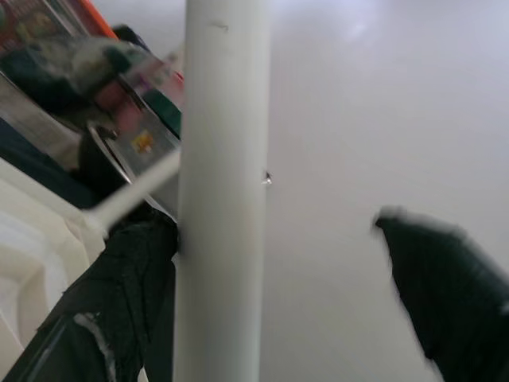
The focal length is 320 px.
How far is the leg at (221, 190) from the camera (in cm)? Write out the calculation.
Real span ~ 2.7 cm
Edge pixels: (179, 189), (265, 192)
Span in pixels = sqrt((265 - 179)**2 + (192 - 189)**2) = 86 px
Depth = focal length * real span / span in pixels = 320 * 2.7 / 86 = 10.0 cm
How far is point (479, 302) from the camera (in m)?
0.064
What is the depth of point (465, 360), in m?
0.064
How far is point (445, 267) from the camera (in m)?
0.072
